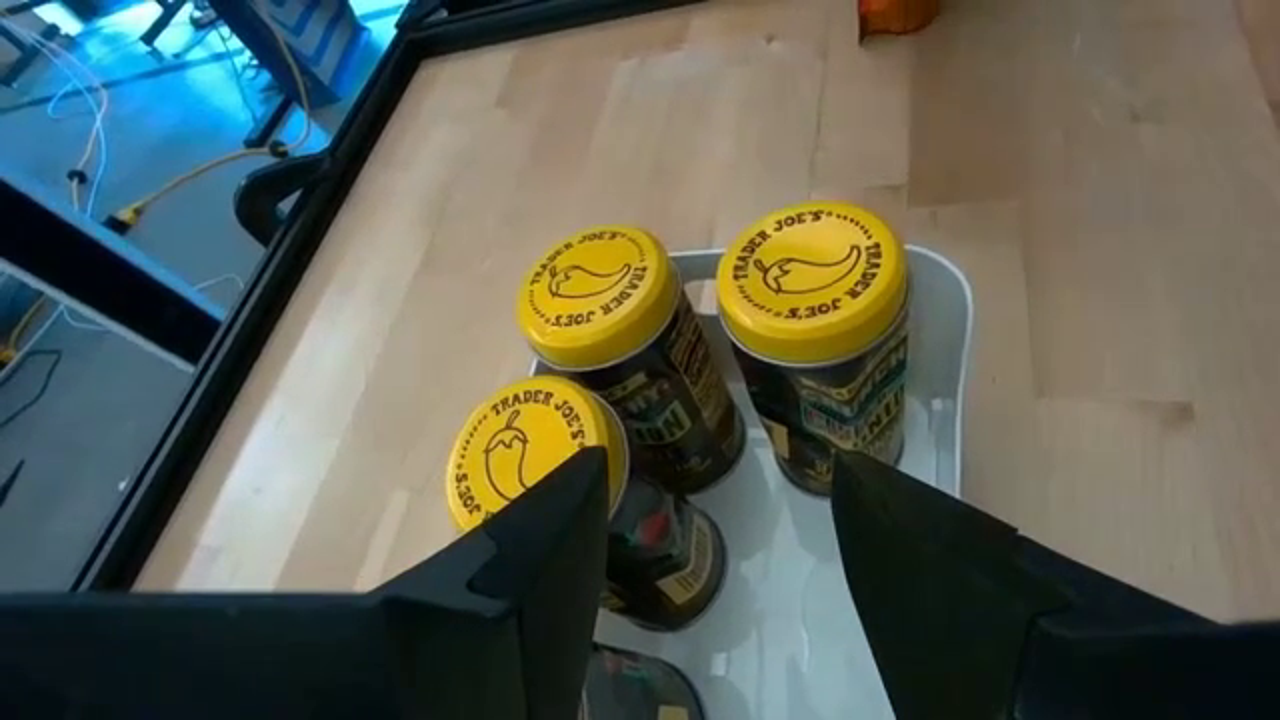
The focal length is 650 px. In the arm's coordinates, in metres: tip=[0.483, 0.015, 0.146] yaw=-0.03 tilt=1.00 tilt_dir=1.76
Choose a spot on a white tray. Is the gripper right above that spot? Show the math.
White tray: at (771, 653)
Going straight down, the gripper lands at: (810, 649)
Gap right in the image: about -0.014 m
Gap up in the image: about 0.000 m
Image right, in the arm's axes = (cos(yaw), sin(yaw)) = (cos(-0.03), sin(-0.03)) = (1.000, -0.030)
Image up, in the arm's axes = (-sin(yaw), cos(yaw)) = (0.030, 1.000)
Move = gap right * image right + gap up * image up = -0.014 * (1.000, -0.030) + 0.000 * (0.030, 1.000) = (-0.014, 0.000) m
Goal = tip + move = (0.483, 0.015) + (-0.014, 0.000) = (0.469, 0.015) m
Distance to move = sqrt((-0.014)^2 + 0.000^2) = 0.014 m
Lined up (within 0.02 m)? 0.014 < 0.02, so yes
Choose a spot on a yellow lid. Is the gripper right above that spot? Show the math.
Yellow lid: at (811, 279)
Going straight down, the gripper lands at: (810, 649)
Gap right in the image: about 0.023 m
Gap up in the image: about 0.065 m
Image right, in the arm's axes = (cos(yaw), sin(yaw)) = (cos(-0.03), sin(-0.03)) = (1.000, -0.030)
Image up, in the arm's axes = (-sin(yaw), cos(yaw)) = (0.030, 1.000)
Move = gap right * image right + gap up * image up = 0.023 * (1.000, -0.030) + 0.065 * (0.030, 1.000) = (0.025, 0.064) m
Goal = tip + move = (0.483, 0.015) + (0.025, 0.064) = (0.508, 0.079) m
Distance to move = sqrt(0.025^2 + 0.064^2) = 0.069 m
Lined up (within 0.02 m)? 0.069 >= 0.02, so no
